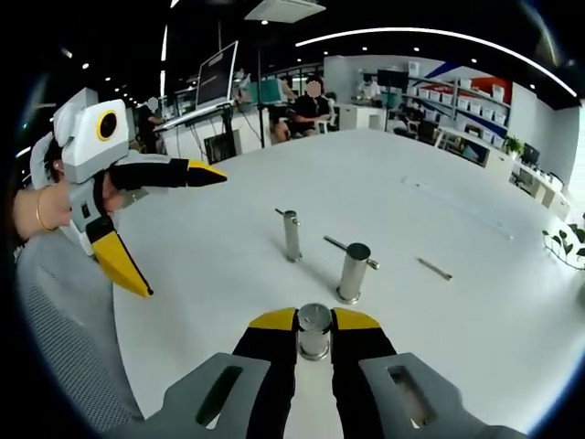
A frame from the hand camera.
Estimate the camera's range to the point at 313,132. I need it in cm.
Estimated at 209.9 cm.
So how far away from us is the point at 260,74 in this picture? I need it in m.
It's roughly 1.397 m from the lens.
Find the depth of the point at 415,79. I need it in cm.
334.8 cm, roughly.
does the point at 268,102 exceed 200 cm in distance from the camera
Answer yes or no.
no
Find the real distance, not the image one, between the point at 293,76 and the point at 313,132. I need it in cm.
About 361.9 cm.
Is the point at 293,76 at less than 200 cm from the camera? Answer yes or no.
no
